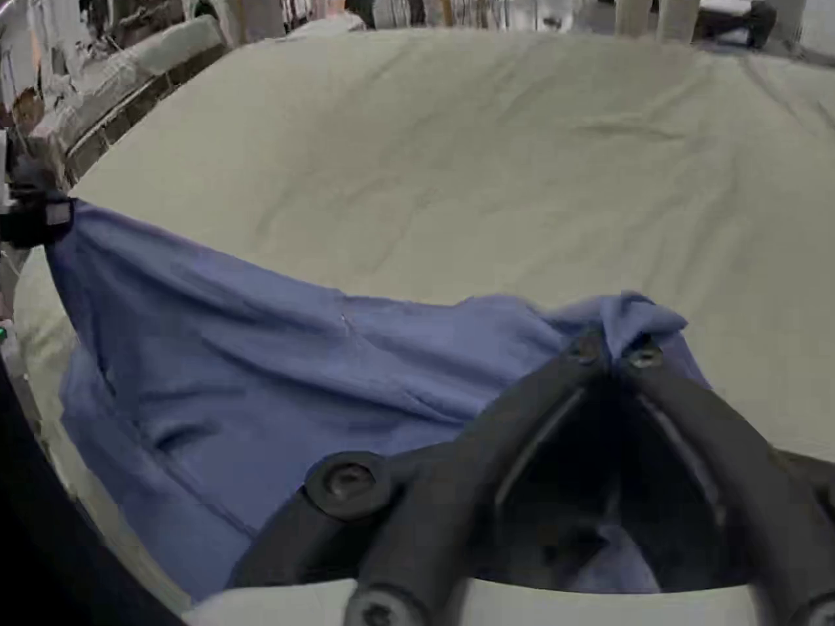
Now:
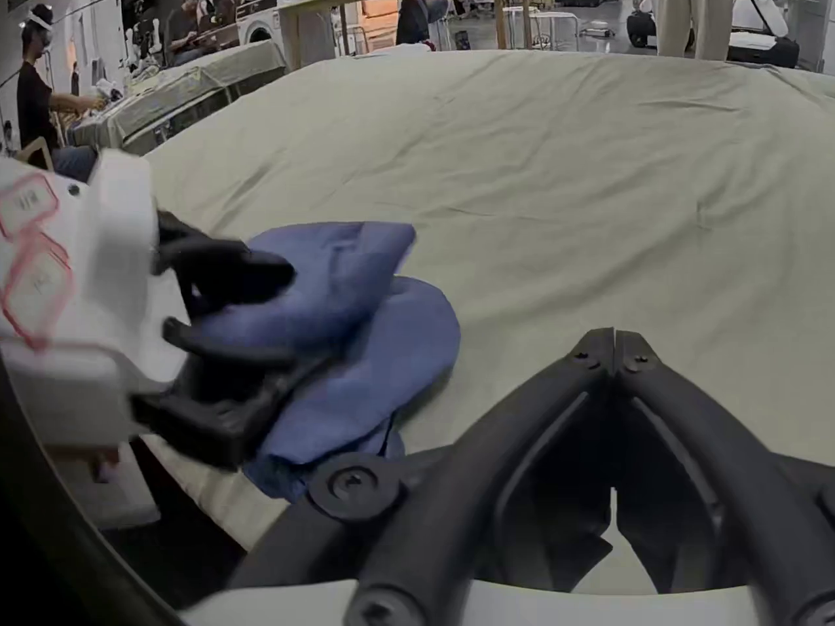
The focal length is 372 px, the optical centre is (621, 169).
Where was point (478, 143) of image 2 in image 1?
[342, 210]
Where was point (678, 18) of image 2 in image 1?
out of view
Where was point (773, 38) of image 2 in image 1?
[748, 1]
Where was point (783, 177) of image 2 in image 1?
[728, 282]
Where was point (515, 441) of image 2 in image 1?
on the gripper
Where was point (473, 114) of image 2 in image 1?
[351, 151]
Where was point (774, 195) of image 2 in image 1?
[708, 324]
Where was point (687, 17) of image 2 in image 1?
out of view
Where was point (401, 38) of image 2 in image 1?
out of view
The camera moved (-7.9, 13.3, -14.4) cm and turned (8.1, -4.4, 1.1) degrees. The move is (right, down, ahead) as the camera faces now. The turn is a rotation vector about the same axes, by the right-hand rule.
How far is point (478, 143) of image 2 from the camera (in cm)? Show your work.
Match in image 1: (342, 210)
Lens distortion: too large to triangulate
Depth by eye ≈ 48.6 cm
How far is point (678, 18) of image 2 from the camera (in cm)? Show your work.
Match in image 1: out of view, so can't triangulate
Depth by eye ≈ 148.0 cm
